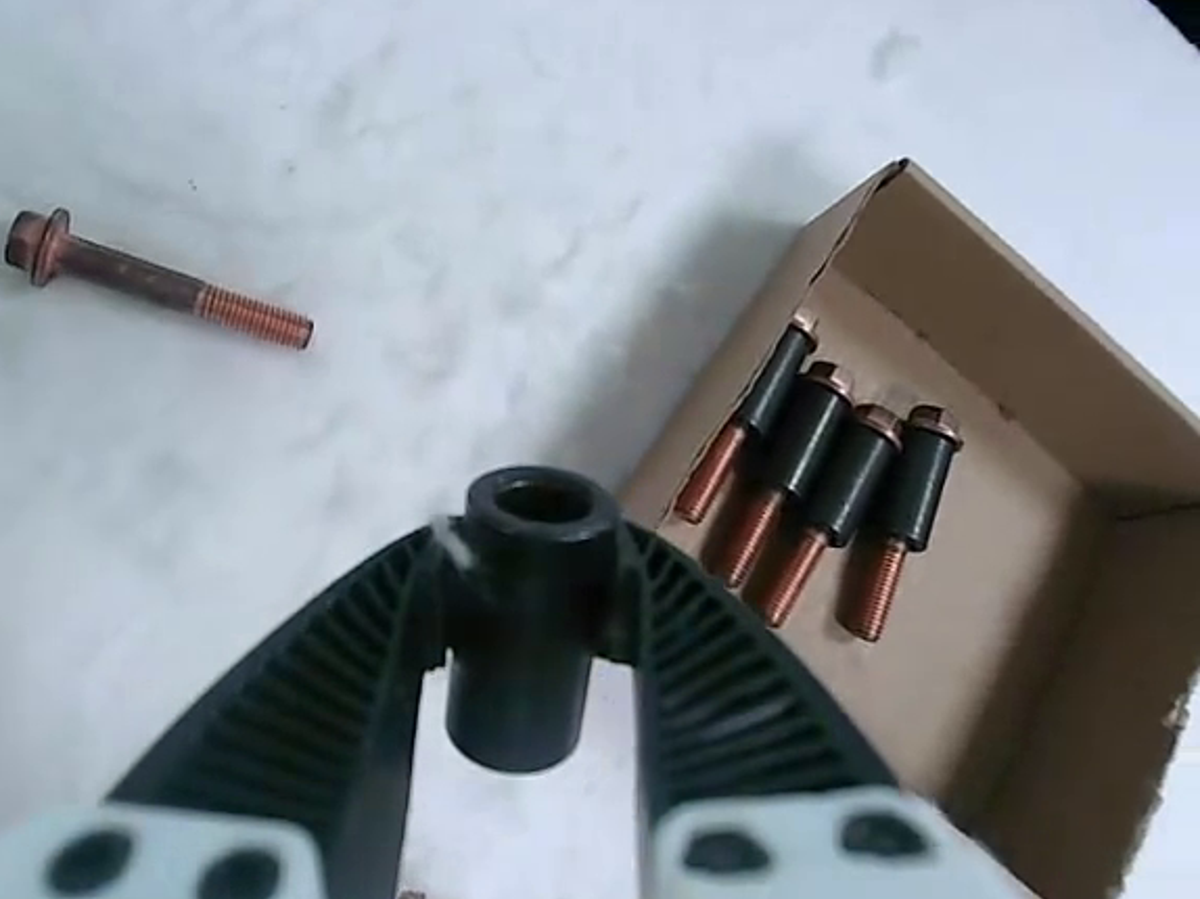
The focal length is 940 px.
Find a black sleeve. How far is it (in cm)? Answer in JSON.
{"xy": [527, 680], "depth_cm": 12.6}
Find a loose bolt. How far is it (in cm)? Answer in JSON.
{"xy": [155, 283], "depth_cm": 23.5}
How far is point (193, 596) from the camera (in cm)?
23.0
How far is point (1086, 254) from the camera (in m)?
0.343
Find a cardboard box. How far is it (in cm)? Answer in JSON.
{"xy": [1002, 339], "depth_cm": 29.0}
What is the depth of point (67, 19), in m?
0.252
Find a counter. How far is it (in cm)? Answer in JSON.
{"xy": [406, 57], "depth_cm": 27.9}
